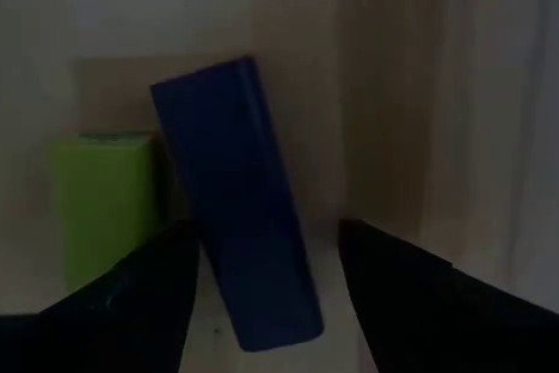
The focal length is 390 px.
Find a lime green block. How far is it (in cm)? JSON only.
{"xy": [99, 209], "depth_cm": 9.5}
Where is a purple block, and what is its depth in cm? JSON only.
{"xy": [234, 195], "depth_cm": 9.8}
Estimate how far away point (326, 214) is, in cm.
10.9
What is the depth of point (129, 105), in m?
0.10
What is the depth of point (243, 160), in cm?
9.5
